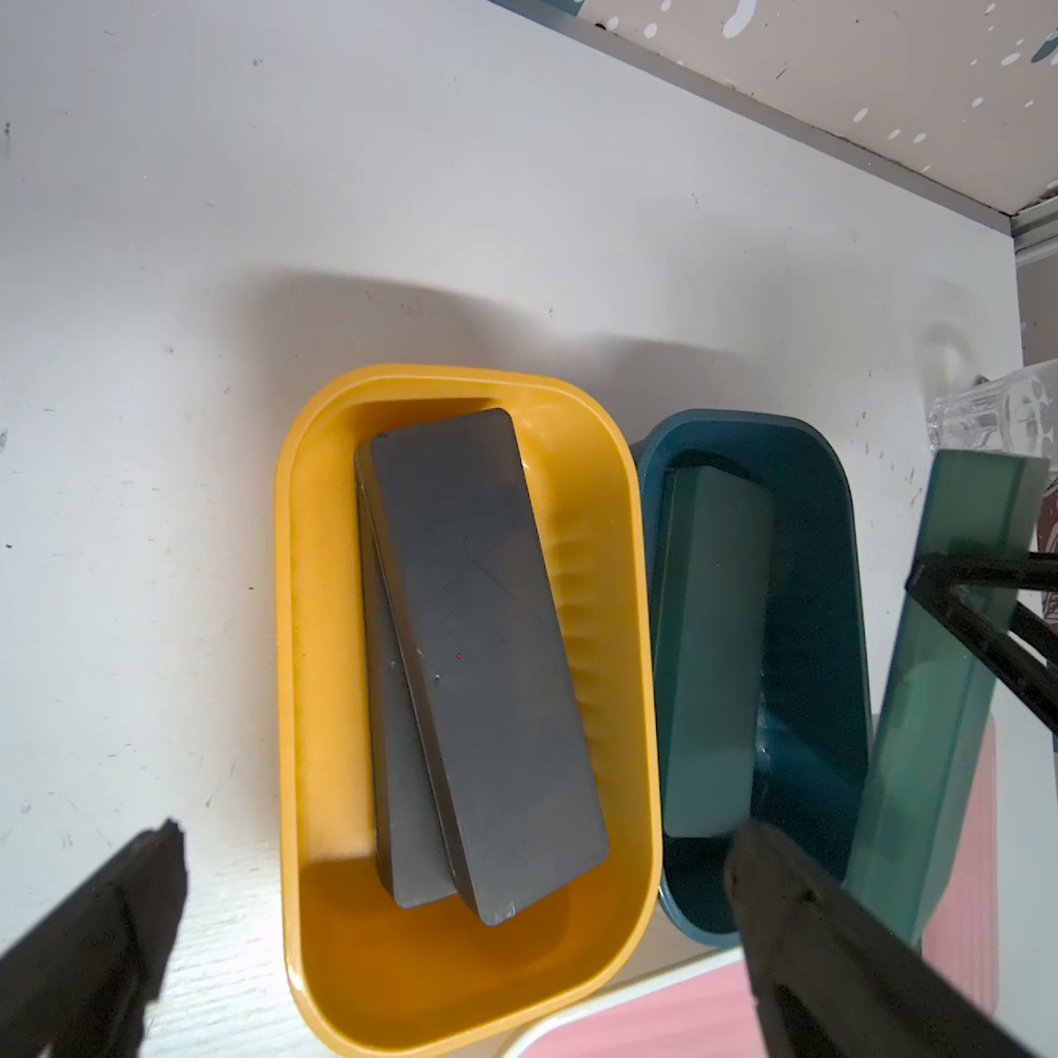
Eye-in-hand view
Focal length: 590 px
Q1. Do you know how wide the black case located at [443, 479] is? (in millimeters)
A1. Roughly 69 millimeters.

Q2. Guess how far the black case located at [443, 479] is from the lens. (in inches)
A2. Roughly 9.7 inches.

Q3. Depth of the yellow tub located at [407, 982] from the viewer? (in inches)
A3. Roughly 9.4 inches.

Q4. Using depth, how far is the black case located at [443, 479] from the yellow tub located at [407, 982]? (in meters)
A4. Roughly 0.191 meters.

